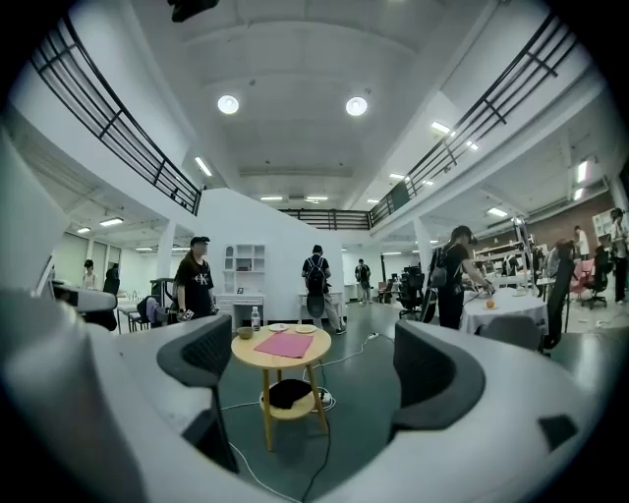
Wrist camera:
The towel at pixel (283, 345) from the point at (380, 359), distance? approximately 1.58 meters
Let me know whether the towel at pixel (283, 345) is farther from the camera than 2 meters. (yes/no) no
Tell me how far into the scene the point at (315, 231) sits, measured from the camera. approximately 3.83 meters
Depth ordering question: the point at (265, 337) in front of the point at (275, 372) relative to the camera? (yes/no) yes
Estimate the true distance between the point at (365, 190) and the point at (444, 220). approximately 3.71 meters
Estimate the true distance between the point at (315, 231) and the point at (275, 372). approximately 3.13 meters
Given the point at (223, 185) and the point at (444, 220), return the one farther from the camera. the point at (223, 185)
